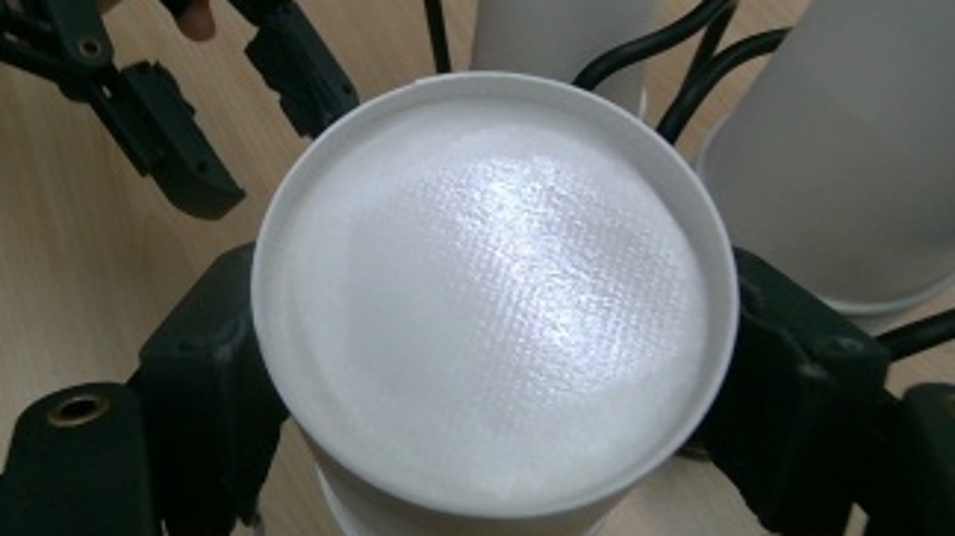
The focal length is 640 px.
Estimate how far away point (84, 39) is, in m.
0.149
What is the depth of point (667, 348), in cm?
7.3
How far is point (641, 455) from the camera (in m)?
0.067
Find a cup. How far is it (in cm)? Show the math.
Position in the image: (499, 322)
Edge pixels: (307, 153), (647, 475)
Size in the image = √((647 - 307)² + (475 - 153)²) = 468 px
Real size ≈ 5.5 cm
Depth = focal length × real size / size in the image = 640 × 5.5 / 468 = 7.5 cm
